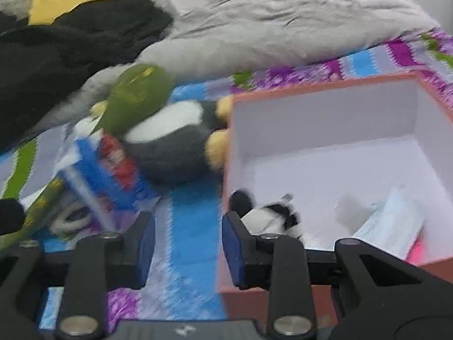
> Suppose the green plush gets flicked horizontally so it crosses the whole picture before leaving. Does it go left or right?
right
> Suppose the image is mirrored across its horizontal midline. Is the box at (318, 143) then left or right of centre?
right
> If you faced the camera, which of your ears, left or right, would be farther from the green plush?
left
